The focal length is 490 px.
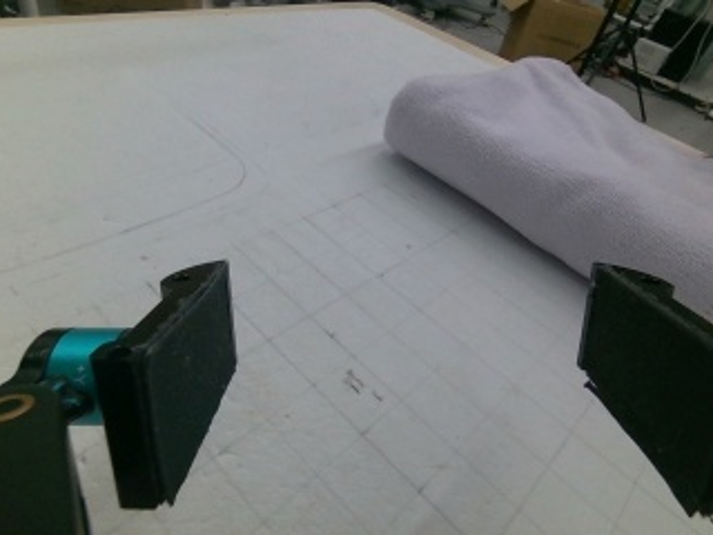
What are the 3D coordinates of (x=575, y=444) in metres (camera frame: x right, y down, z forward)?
(0.076, 0.061, 0.166)

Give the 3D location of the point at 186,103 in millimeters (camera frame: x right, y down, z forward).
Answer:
(-103, -99, 292)

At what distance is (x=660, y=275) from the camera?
0.198m

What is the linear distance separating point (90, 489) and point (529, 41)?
9.430ft

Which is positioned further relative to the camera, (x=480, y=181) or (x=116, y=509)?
(x=480, y=181)

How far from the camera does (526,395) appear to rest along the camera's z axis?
0.585 ft

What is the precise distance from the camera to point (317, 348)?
0.175 metres

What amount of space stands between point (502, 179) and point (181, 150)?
165 mm

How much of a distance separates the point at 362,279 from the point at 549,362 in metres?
0.083

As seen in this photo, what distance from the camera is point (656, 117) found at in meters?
2.540

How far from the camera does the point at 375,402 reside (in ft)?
0.535

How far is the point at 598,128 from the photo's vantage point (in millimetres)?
303

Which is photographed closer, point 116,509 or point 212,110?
point 116,509

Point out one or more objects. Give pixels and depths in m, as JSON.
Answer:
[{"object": "towel", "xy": [580, 168], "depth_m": 0.224}]

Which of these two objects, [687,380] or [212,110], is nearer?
[687,380]

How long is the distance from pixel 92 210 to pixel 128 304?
0.058 metres

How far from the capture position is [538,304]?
0.718 feet

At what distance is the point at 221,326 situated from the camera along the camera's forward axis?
9.2 cm
